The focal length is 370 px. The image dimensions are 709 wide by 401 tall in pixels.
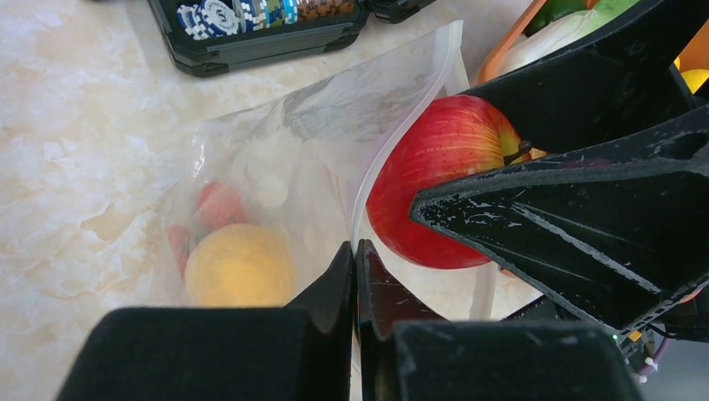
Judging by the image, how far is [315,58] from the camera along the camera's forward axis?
0.433 metres

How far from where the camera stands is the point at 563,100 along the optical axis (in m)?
0.169

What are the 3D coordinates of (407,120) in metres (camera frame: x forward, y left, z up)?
(0.147, -0.021, 0.032)

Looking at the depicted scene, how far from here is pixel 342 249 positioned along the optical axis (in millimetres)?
134

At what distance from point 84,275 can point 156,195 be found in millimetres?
87

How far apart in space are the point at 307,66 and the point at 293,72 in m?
0.020

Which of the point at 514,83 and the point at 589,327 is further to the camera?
the point at 514,83

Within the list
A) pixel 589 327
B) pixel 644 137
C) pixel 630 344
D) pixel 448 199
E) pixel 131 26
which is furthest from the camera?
pixel 630 344

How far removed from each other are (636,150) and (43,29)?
1.512 ft

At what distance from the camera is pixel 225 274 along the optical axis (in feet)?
0.803

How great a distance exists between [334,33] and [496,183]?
13.45 inches

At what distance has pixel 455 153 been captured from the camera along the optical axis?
14.5cm

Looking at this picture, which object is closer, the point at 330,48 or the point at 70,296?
the point at 70,296

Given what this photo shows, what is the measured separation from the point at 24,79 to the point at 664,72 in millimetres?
460

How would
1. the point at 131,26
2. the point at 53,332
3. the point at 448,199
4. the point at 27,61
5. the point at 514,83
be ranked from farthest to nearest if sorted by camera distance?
the point at 131,26 > the point at 27,61 > the point at 53,332 > the point at 514,83 > the point at 448,199

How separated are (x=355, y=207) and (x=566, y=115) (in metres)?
0.113

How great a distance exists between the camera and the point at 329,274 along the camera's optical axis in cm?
10.7

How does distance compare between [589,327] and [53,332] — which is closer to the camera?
[589,327]

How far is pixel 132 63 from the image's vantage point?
361mm

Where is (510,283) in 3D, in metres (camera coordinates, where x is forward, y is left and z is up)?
(0.453, -0.193, -0.103)

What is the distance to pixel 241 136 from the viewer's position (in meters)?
0.374

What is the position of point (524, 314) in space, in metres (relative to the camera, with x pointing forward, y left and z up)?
(0.446, -0.208, -0.139)

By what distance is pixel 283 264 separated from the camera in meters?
0.264
